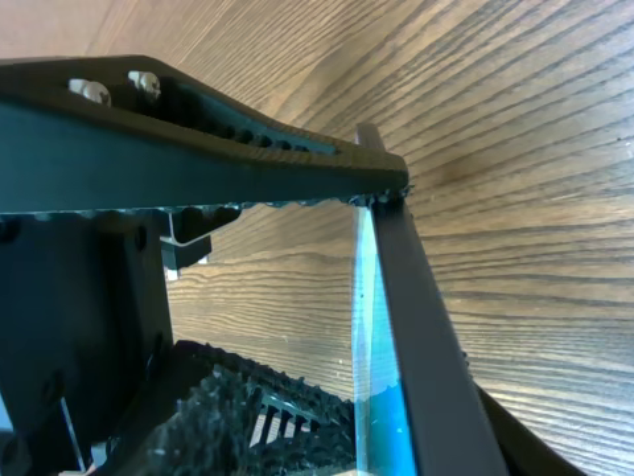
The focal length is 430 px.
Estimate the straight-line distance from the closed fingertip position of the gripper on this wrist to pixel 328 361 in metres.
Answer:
0.225

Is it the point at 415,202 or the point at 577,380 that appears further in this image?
the point at 415,202

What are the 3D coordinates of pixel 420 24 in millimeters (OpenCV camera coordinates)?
(56, -114, 224)

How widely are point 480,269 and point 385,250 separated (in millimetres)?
154

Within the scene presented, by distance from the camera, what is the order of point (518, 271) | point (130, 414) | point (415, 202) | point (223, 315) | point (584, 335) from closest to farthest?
point (130, 414)
point (584, 335)
point (518, 271)
point (415, 202)
point (223, 315)

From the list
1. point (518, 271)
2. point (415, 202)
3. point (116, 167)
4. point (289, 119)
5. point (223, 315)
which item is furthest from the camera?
point (223, 315)

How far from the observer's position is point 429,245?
0.234 metres

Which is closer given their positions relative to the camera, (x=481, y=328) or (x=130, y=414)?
(x=130, y=414)

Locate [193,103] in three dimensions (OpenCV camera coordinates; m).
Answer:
(-0.030, -0.032, 0.105)

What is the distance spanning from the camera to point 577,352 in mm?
179

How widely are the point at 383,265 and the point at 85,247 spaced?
8.0 centimetres

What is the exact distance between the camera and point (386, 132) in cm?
24.9

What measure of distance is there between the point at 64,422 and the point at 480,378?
7.24 inches

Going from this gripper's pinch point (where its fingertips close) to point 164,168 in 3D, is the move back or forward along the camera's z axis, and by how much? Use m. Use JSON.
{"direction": "back", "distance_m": 0.022}

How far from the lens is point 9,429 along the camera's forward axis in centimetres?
8.9

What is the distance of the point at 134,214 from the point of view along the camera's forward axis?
135 millimetres

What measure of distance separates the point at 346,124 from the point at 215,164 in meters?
0.211

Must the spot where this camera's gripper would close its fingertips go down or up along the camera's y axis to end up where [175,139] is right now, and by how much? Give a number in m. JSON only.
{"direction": "up", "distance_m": 0.051}

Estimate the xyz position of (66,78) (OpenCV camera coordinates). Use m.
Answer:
(-0.044, -0.028, 0.079)

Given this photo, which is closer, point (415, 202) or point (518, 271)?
point (518, 271)

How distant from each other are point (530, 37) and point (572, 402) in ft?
0.535

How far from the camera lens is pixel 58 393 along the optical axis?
0.098m

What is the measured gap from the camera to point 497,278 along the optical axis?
205mm

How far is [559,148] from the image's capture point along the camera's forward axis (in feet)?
0.579

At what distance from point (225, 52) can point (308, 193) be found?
34.5cm

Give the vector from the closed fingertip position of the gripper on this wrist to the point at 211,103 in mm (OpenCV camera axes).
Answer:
(-32, -67, 10)

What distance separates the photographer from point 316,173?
0.081m
